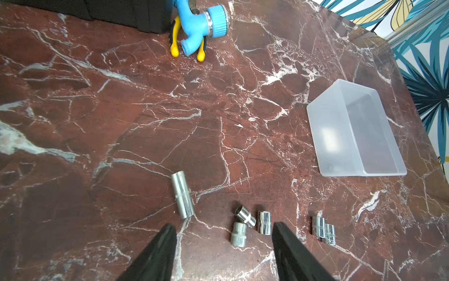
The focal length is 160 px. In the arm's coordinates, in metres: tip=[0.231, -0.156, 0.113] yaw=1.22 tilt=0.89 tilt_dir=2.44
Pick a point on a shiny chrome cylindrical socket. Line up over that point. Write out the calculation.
Shiny chrome cylindrical socket: at (183, 197)
Going straight down, the gripper lands at: (192, 216)
Gap right in the picture ≈ -0.011 m
Gap up in the picture ≈ 0.018 m
Picture right, in the arm's axes = (cos(yaw), sin(yaw)) = (cos(1.22), sin(1.22)) = (0.344, 0.939)
Picture up, in the arm's axes = (-sin(yaw), cos(yaw)) = (-0.939, 0.344)
Move = gap right × picture right + gap up × picture up = -0.011 × (0.344, 0.939) + 0.018 × (-0.939, 0.344) = (-0.021, -0.004) m
Target = tip + move = (0.231, -0.156) + (-0.021, -0.004) = (0.210, -0.160) m
Distance to move = √((-0.021)² + (-0.004)²) = 0.021 m
Lined up before the move (within 0.02 m)? 0.021 ≥ 0.02, so no
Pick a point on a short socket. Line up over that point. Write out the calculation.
Short socket: at (239, 232)
Going straight down, the gripper lands at: (192, 216)
Gap right in the picture ≈ 0.057 m
Gap up in the picture ≈ -0.019 m
Picture right, in the arm's axes = (cos(yaw), sin(yaw)) = (cos(1.22), sin(1.22)) = (0.344, 0.939)
Picture up, in the arm's axes = (-sin(yaw), cos(yaw)) = (-0.939, 0.344)
Move = gap right × picture right + gap up × picture up = 0.057 × (0.344, 0.939) + (-0.019) × (-0.939, 0.344) = (0.037, 0.047) m
Target = tip + move = (0.231, -0.156) + (0.037, 0.047) = (0.268, -0.109) m
Distance to move = √(0.037² + 0.047²) = 0.060 m
Lined up before the move (within 0.02 m)? 0.060 ≥ 0.02, so no
